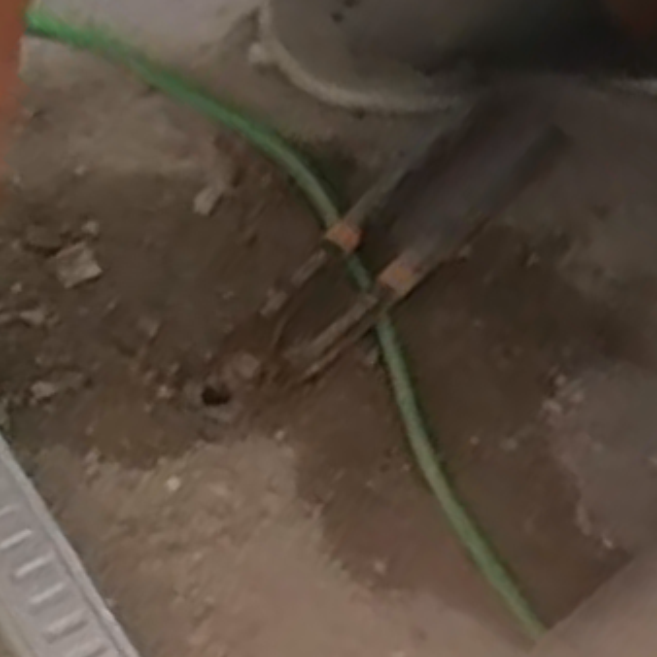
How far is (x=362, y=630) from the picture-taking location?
0.512 metres

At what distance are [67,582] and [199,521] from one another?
0.080 m

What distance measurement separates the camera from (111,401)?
1.852 feet

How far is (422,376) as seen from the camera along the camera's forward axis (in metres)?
0.582

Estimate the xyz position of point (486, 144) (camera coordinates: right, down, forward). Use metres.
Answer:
(0.072, -0.083, 0.638)

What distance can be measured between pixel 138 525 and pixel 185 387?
2.66 inches

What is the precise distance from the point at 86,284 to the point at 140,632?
169 millimetres

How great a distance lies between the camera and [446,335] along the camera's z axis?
1.953 ft

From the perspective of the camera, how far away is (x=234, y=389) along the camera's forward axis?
1.803 ft

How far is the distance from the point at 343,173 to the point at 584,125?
0.381ft

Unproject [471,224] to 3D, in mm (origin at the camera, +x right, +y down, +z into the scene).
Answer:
(63, -46, 619)

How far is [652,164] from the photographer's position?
65.6 cm

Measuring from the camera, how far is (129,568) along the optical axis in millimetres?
516

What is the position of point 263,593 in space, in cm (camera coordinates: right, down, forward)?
(-2.5, 10.2, 51.7)

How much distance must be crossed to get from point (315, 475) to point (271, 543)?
0.037 m

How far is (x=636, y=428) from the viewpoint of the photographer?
1.883 ft

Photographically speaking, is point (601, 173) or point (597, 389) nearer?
point (597, 389)

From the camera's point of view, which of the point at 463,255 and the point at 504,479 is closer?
the point at 504,479

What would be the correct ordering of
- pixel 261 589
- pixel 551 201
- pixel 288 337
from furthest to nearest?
1. pixel 551 201
2. pixel 288 337
3. pixel 261 589

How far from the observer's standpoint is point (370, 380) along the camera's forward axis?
57.9cm

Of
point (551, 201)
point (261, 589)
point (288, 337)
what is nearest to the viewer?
point (261, 589)

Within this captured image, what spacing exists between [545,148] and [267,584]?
0.829ft

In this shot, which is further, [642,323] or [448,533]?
[642,323]
